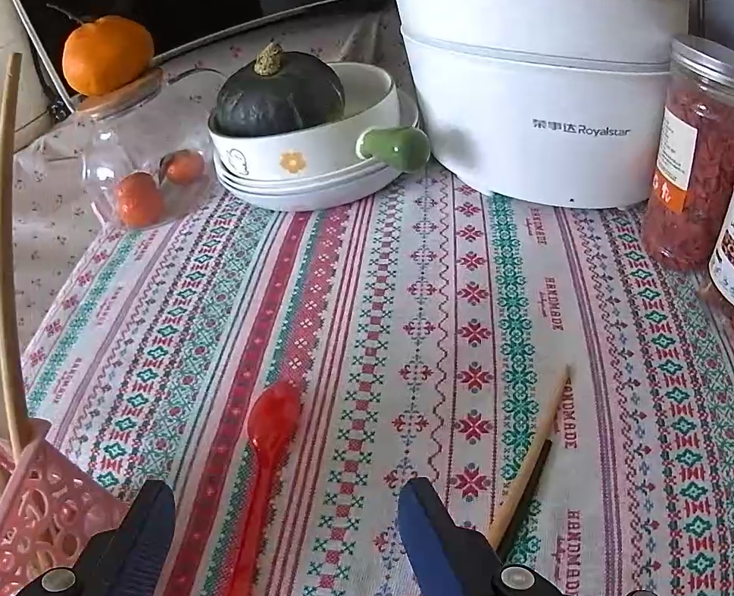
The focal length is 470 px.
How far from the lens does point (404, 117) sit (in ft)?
1.096

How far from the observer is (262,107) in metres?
0.306

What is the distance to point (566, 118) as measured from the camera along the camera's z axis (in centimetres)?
25.1

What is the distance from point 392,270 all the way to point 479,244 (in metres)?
0.061

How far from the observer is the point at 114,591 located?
61 mm

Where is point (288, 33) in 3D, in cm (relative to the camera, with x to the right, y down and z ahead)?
(-7.9, -32.1, 49.2)

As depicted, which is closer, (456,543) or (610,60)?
(456,543)

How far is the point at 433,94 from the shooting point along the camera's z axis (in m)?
0.310

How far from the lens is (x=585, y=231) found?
0.976 feet

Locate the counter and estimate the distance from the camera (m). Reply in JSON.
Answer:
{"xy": [664, 481], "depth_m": 0.175}

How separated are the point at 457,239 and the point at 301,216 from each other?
12.1 cm

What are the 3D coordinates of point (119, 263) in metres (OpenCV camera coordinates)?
(-0.205, -0.034, 0.352)

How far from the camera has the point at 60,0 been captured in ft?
1.067

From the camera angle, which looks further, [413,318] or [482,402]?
[413,318]

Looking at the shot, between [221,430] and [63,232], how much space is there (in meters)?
0.456

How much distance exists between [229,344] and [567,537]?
21.2 centimetres

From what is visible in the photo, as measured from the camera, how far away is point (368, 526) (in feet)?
0.604

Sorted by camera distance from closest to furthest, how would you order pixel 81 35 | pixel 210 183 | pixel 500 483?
1. pixel 500 483
2. pixel 81 35
3. pixel 210 183
